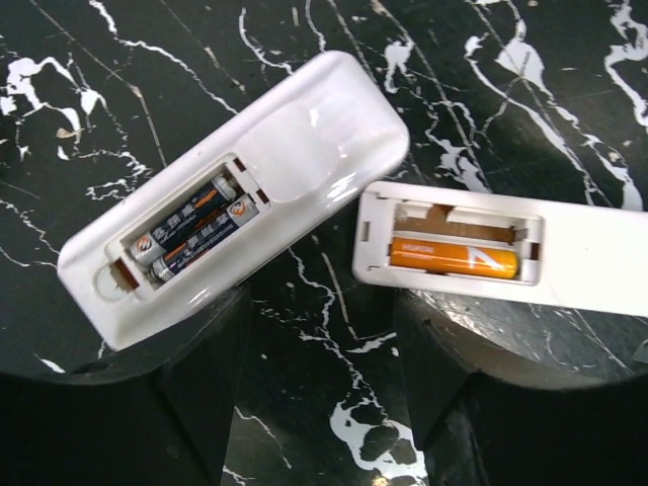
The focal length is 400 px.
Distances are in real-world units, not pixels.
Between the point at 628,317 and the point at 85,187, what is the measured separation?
22.0cm

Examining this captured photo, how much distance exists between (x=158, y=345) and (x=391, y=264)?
0.079m

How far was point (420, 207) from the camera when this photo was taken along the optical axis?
0.450 ft

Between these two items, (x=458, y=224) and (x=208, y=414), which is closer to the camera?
(x=208, y=414)

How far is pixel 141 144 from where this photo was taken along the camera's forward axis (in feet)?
0.517

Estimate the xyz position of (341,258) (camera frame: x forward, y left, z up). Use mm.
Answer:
(154, -6, -5)

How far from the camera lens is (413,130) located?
0.154m

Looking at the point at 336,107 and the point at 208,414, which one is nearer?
the point at 208,414

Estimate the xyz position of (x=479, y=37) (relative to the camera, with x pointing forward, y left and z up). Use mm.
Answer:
(154, -60, 82)

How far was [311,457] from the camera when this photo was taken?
0.504ft

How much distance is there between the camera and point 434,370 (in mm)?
97

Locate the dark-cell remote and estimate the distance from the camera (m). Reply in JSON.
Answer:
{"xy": [299, 156], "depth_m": 0.137}

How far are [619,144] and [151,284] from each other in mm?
184

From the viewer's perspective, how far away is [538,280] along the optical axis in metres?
0.132

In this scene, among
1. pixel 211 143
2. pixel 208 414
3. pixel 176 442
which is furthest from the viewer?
pixel 211 143

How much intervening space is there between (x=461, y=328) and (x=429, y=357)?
0.011 meters

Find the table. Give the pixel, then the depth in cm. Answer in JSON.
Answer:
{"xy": [294, 35], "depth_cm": 15.6}

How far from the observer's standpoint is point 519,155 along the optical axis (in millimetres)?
153

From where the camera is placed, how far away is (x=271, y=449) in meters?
0.154
